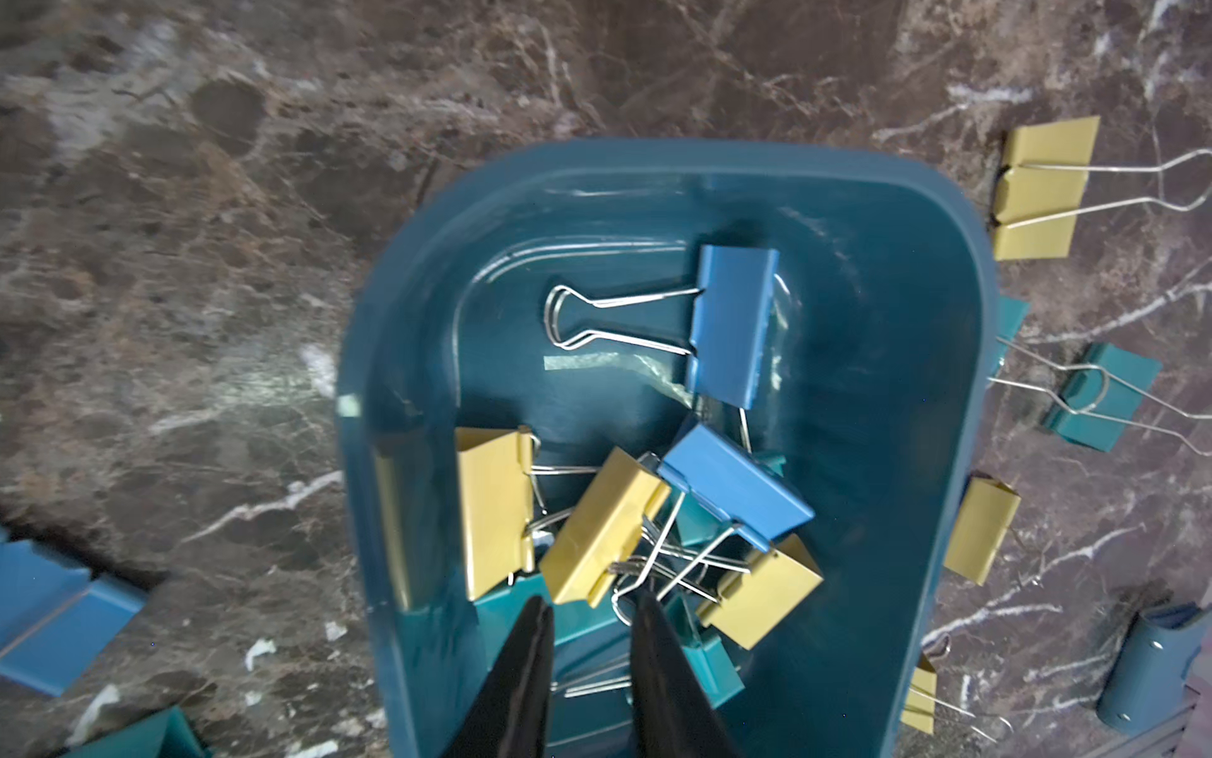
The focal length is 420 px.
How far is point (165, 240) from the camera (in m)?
0.113
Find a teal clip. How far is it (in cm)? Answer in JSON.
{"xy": [1058, 419], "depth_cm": 23.4}
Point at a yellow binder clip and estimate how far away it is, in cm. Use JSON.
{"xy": [991, 501], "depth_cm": 22.5}
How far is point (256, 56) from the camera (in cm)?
10.9
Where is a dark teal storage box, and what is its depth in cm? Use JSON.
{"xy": [877, 322], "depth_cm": 13.8}
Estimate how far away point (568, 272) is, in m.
0.142
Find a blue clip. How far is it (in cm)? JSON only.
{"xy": [704, 467], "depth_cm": 15.2}
